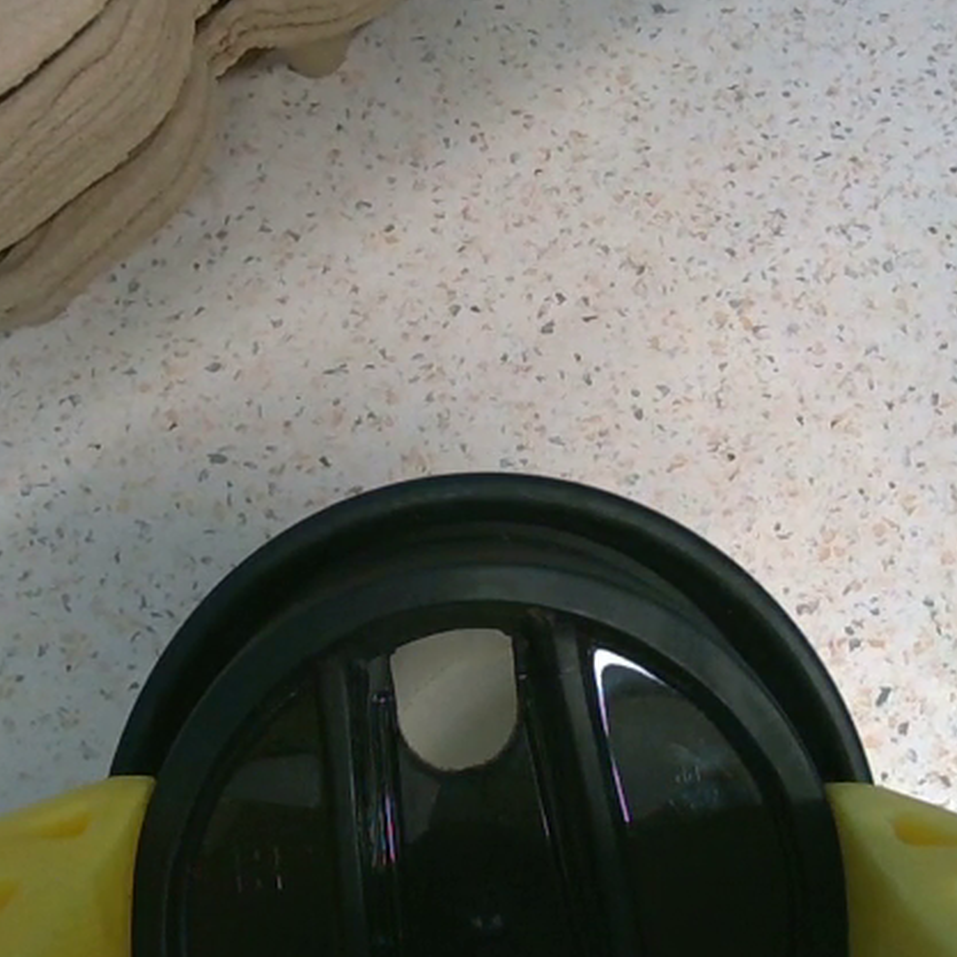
finger alignment to the round black plastic lid @ (478, 646): 0 centimeters to the left, 2 centimeters up
